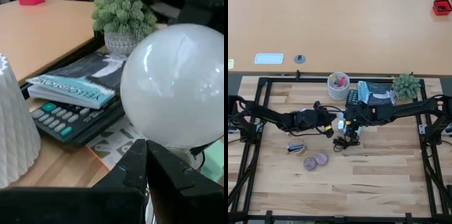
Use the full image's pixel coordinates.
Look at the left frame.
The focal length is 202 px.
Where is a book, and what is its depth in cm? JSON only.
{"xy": [76, 87], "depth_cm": 32.2}
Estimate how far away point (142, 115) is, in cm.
10.9
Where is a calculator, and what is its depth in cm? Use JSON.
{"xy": [66, 121], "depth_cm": 27.4}
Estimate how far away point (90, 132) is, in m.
0.25
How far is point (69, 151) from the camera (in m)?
0.26
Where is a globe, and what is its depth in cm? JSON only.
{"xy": [184, 84], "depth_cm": 9.6}
